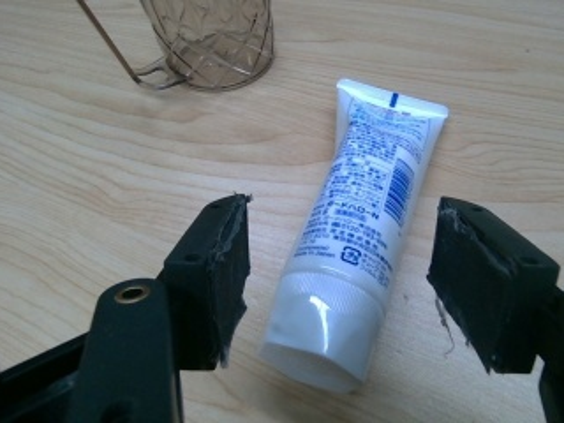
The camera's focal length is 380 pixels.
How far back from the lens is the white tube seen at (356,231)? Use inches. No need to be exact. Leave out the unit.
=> 5
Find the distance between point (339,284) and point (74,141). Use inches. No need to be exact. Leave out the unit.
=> 8
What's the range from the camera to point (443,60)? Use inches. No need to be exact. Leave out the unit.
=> 9
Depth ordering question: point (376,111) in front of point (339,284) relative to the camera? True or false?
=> False
